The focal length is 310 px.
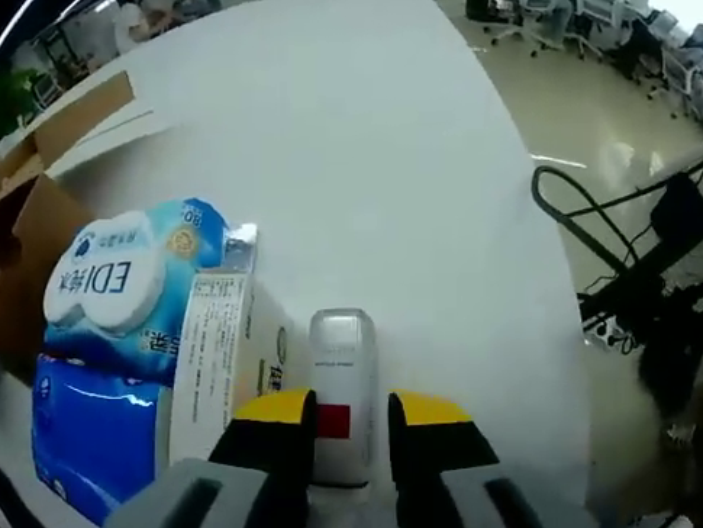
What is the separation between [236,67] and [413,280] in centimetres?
40.0

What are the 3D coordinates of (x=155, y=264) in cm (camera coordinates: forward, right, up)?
(12.6, -9.4, -0.1)

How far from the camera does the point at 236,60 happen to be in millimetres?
373

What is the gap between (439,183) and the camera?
8.45 inches

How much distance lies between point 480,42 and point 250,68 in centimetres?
245.0

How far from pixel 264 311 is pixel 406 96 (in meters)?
0.250

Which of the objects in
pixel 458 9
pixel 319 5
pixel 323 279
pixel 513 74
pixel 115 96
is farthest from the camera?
pixel 458 9

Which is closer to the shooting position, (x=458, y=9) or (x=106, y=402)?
(x=106, y=402)

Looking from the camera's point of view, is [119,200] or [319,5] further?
[319,5]

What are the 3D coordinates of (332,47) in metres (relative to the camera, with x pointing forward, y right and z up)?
(0.347, -0.022, 0.302)

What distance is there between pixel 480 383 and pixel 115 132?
55.4 centimetres

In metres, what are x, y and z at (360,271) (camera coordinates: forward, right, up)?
(0.190, 0.005, -0.005)

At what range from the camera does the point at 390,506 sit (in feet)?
0.404

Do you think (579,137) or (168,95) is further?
(579,137)

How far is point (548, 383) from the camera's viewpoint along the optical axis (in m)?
0.144

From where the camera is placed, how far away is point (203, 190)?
0.790 feet

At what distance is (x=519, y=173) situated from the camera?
0.212m

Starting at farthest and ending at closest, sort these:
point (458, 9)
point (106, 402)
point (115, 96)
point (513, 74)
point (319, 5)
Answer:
point (458, 9), point (513, 74), point (319, 5), point (115, 96), point (106, 402)

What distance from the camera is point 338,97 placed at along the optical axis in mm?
280

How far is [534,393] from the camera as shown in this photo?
14.3cm

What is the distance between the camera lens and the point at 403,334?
0.558 ft

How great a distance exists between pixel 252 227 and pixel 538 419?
0.228 m

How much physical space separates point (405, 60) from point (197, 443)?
1.328ft
